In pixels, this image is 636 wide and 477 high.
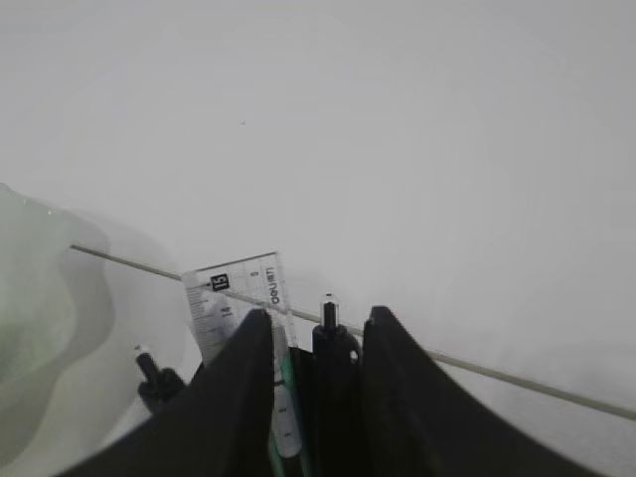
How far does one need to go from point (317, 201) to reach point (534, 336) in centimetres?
17.0

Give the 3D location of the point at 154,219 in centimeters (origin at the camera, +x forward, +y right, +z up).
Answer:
(35.4, -12.0, 0.1)

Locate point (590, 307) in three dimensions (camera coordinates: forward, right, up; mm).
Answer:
(296, 163, -53)

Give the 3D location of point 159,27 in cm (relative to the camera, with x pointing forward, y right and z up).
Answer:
(56.3, -18.4, 22.1)

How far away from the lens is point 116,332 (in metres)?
0.29

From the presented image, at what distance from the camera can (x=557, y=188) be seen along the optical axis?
14.56 inches

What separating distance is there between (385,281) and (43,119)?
1.120ft

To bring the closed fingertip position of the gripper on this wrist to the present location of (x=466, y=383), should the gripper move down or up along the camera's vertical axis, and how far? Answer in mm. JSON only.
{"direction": "down", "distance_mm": 62}

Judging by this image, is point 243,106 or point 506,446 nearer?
point 506,446

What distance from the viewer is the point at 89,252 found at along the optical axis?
33.5 cm

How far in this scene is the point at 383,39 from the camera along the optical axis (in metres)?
0.54

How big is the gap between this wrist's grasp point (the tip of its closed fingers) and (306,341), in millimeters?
168

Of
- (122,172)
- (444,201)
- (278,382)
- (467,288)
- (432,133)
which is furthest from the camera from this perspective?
(432,133)

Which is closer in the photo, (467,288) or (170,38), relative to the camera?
(467,288)

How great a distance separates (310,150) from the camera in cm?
40.7

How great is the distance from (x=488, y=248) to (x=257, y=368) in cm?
26.7

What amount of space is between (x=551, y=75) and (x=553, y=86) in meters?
0.02

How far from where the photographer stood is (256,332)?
0.334 feet

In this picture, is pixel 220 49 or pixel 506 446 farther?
pixel 220 49

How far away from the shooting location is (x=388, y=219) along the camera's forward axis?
1.148ft

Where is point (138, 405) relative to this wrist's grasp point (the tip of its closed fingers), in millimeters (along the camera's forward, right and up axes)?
(136, -94, -72)

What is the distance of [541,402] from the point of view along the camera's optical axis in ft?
0.84

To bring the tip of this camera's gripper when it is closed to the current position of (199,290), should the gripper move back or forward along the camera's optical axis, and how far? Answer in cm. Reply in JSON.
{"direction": "forward", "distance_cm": 2.6}

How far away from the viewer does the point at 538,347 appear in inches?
10.96

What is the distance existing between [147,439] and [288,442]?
10.9cm

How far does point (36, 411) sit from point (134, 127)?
0.25m

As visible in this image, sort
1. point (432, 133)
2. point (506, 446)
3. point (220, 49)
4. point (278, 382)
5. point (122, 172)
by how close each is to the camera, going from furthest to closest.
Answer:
point (220, 49) > point (432, 133) > point (122, 172) > point (278, 382) > point (506, 446)
